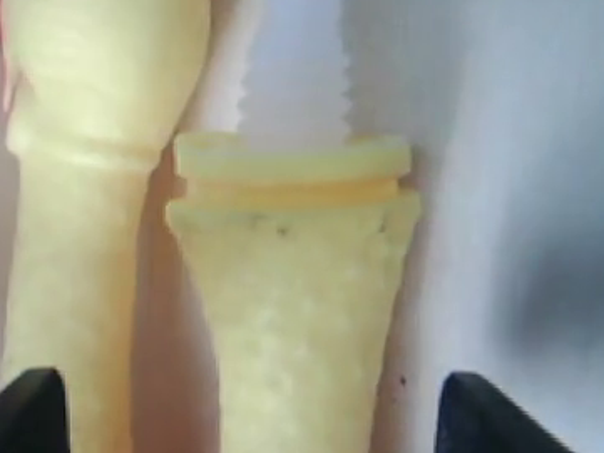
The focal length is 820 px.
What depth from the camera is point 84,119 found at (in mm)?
150

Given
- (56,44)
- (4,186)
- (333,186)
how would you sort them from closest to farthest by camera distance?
(333,186) → (56,44) → (4,186)

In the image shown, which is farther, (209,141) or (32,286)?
(32,286)

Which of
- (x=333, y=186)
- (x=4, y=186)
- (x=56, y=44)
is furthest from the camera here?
(x=4, y=186)

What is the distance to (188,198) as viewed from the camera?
5.07 inches

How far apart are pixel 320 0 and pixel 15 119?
62 millimetres

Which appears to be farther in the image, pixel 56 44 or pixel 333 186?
pixel 56 44

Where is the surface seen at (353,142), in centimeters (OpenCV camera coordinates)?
(0.8, -1.3, 13.3)

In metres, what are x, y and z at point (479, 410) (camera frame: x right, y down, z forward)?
(0.022, 0.023, 0.105)

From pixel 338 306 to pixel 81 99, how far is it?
0.207 ft

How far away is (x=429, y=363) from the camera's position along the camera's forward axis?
0.147 metres

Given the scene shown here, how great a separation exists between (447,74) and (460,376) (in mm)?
51

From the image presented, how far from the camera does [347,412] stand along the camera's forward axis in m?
0.130

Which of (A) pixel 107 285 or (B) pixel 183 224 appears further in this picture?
(A) pixel 107 285

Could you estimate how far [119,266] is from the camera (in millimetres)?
159

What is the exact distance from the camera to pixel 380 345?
0.440 ft

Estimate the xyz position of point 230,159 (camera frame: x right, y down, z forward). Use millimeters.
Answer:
(-11, -10, 121)

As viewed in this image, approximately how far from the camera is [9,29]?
0.158 meters

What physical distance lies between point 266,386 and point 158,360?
67 mm

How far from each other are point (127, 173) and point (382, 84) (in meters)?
0.051

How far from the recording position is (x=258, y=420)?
12.8cm

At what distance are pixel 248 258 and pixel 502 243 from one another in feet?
0.141

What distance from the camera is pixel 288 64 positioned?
0.482 ft
